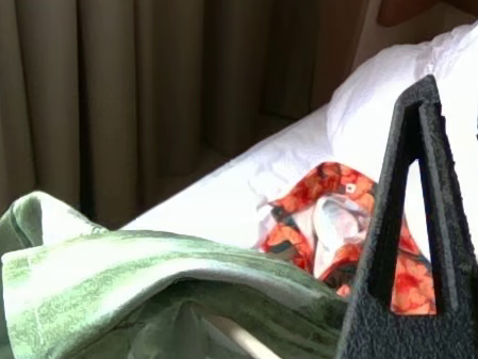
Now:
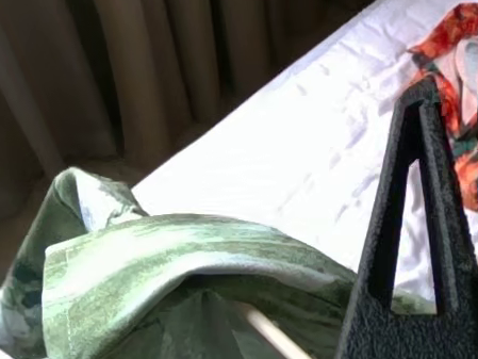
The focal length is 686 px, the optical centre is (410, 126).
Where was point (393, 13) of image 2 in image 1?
[259, 166]
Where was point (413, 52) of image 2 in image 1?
[273, 205]
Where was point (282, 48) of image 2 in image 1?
[152, 189]
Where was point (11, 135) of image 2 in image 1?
out of view
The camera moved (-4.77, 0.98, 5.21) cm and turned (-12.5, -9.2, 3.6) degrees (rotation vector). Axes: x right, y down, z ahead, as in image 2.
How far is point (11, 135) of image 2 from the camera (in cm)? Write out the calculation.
Match in image 1: out of view, so can't triangulate
Estimated depth ≈ 180.2 cm
